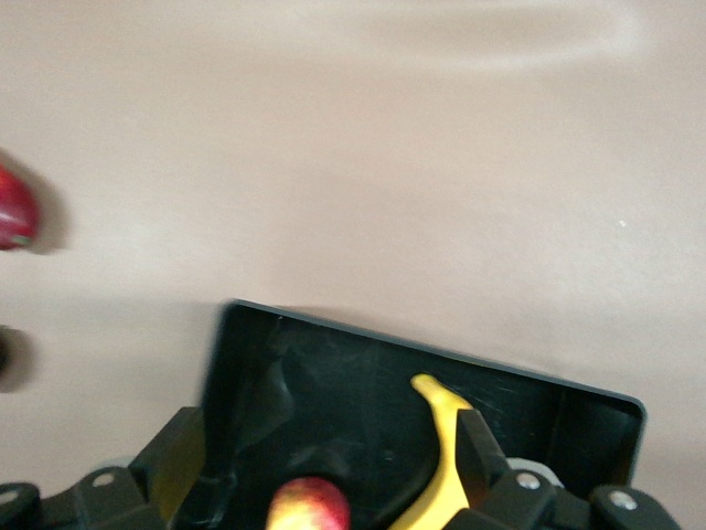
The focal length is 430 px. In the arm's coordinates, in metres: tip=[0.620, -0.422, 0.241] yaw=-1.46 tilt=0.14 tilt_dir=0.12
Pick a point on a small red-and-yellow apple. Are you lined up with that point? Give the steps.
Small red-and-yellow apple: at (309, 507)
Spot straight below the gripper: (347, 349)
Gap right in the image ≈ -0.032 m
Gap up in the image ≈ -0.119 m
Image right, in the arm's axes = (cos(yaw), sin(yaw)) = (cos(-1.46), sin(-1.46)) = (0.111, -0.994)
Image up, in the arm's axes = (-sin(yaw), cos(yaw)) = (0.994, 0.111)
Move = gap right × image right + gap up × image up = -0.032 × (0.111, -0.994) + (-0.119) × (0.994, 0.111) = (-0.122, 0.019) m
Goal = tip + move = (0.620, -0.422) + (-0.122, 0.019) = (0.498, -0.403) m
Distance to move = √((-0.122)² + 0.019²) = 0.123 m
Lined up (within 0.02 m)? 0.123 ≥ 0.02, so no
